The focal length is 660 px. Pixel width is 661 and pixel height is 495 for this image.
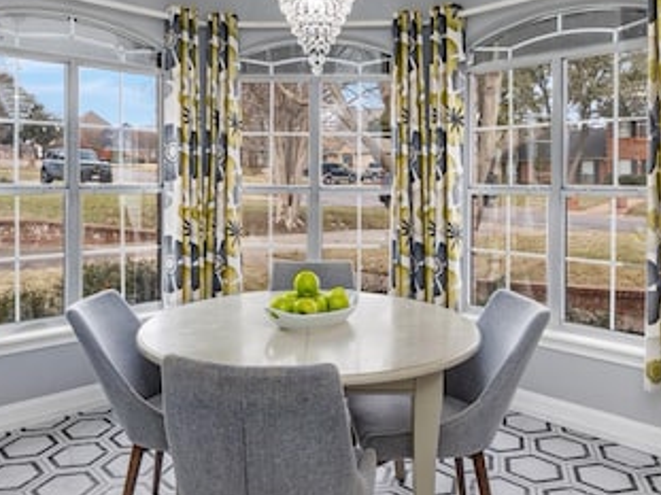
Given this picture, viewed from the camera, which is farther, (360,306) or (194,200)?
(194,200)

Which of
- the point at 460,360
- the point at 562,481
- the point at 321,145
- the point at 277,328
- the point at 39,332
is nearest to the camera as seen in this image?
the point at 460,360

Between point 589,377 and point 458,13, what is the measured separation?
6.99 feet

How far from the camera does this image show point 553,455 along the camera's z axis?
3.21 m

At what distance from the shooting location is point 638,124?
10.9ft

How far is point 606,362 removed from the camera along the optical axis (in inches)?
135

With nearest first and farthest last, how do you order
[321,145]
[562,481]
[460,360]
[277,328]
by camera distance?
[460,360] → [277,328] → [562,481] → [321,145]

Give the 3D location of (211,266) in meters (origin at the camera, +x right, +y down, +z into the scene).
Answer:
(-0.73, 0.11, 4.06)

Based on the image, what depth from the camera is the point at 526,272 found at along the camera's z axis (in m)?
3.88

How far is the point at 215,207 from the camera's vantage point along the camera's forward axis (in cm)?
402

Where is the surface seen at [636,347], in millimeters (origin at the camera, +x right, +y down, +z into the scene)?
(1505, 480, 3377)

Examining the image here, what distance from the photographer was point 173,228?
394 centimetres

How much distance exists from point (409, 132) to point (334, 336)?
1996 millimetres

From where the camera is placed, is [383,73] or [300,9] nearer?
[300,9]

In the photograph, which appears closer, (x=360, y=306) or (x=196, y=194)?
(x=360, y=306)

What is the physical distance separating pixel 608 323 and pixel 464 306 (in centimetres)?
85

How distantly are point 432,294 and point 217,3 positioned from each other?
2229 mm

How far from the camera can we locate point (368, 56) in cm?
420

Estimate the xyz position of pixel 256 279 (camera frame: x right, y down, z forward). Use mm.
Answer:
(-496, 199, 4427)

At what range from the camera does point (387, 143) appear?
4238 mm

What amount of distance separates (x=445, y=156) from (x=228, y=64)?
142 centimetres

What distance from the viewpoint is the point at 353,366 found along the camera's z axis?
1942mm

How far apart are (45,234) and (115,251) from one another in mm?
433
